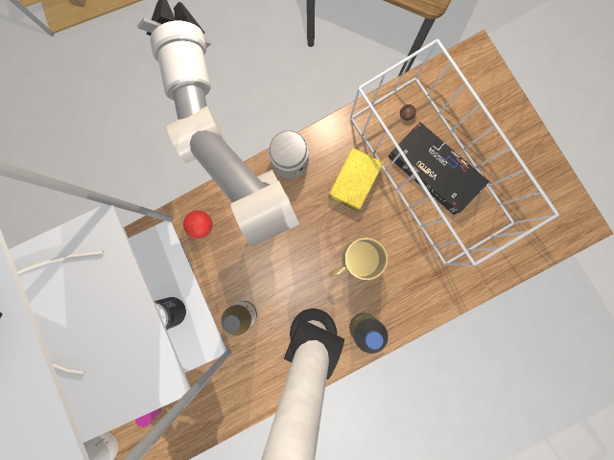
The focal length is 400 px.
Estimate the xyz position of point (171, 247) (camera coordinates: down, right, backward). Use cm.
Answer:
(3.8, -29.4, -85.8)

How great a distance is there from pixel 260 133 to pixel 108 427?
1.21 m

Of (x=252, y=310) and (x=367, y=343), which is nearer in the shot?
(x=367, y=343)

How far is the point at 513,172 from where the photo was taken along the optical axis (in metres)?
0.87

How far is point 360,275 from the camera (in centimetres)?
85.2

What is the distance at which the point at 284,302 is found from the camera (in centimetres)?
85.3

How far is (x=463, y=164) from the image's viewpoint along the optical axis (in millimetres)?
830

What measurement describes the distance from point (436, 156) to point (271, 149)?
0.34 metres

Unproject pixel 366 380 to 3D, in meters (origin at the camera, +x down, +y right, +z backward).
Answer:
(0.557, 0.219, -1.506)

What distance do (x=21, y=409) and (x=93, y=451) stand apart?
539 mm

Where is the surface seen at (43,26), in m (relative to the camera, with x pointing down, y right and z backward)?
(-0.815, -1.053, -1.559)

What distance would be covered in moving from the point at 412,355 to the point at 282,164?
1.04 meters

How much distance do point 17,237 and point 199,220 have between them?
3.944 feet

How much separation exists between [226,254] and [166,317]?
0.624 feet

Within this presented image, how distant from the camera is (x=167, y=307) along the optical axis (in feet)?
2.46

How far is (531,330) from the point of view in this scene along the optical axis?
1.51 m

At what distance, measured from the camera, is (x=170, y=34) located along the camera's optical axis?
576mm

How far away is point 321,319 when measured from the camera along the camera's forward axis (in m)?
0.81

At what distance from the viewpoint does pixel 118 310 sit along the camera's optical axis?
0.59 metres
